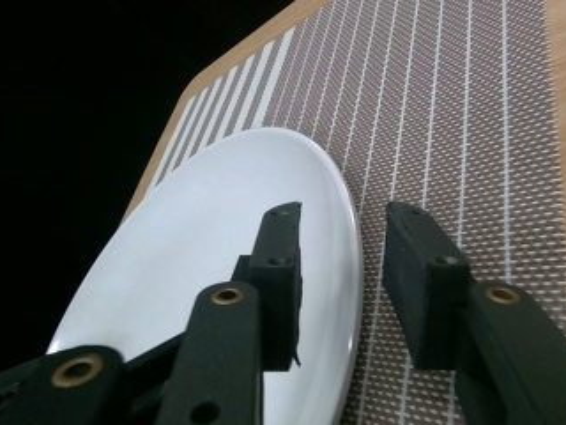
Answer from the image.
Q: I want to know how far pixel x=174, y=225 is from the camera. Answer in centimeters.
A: 22.7cm or so.
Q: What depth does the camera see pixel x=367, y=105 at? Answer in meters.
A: 0.167m.
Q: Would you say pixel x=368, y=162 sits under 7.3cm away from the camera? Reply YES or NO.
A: NO.
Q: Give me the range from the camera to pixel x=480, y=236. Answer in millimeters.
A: Roughly 102mm from the viewpoint.
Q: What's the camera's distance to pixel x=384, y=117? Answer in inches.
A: 6.1in from the camera.
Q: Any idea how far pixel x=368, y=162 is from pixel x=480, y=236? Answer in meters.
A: Roughly 0.058m.
